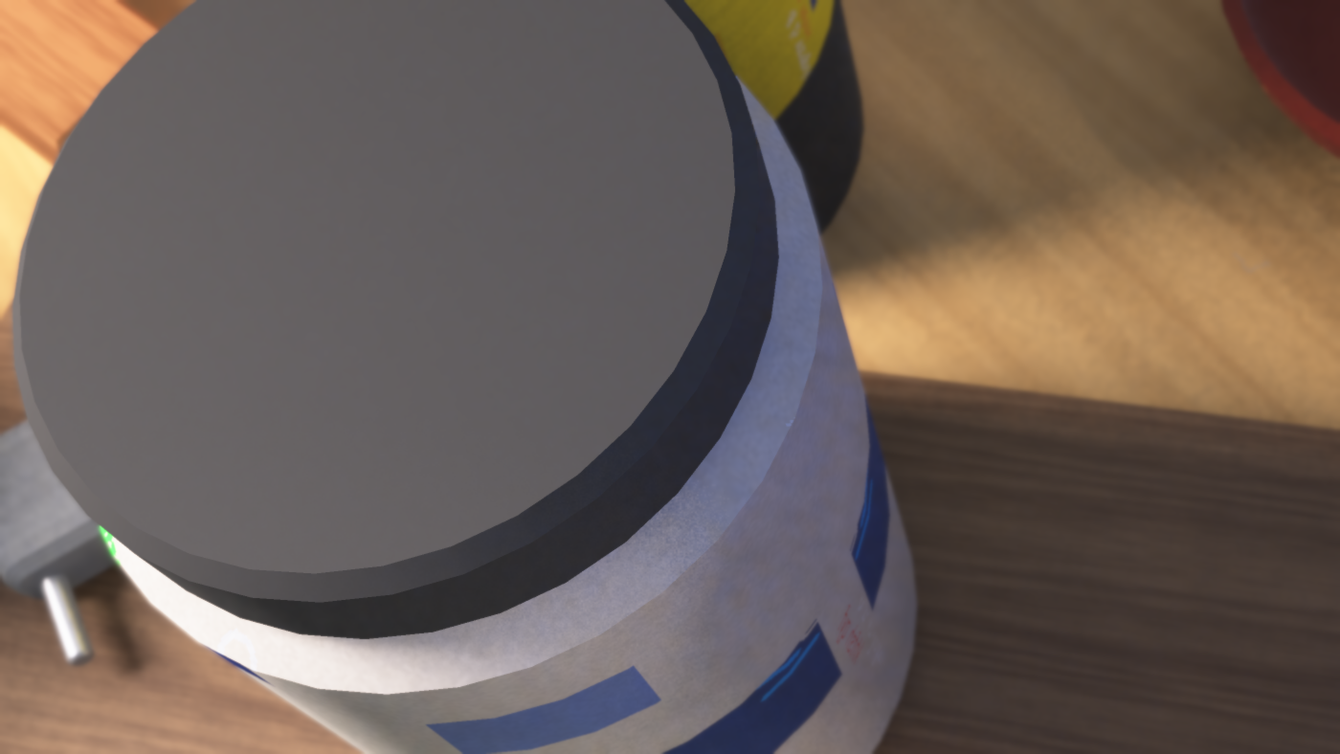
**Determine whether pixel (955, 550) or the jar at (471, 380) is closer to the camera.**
jar at (471, 380)

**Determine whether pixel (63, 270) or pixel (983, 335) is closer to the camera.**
pixel (63, 270)

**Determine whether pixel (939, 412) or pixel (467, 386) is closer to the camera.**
pixel (467, 386)

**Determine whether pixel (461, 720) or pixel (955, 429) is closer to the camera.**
pixel (461, 720)

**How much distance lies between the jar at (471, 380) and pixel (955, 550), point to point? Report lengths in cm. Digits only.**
13.6

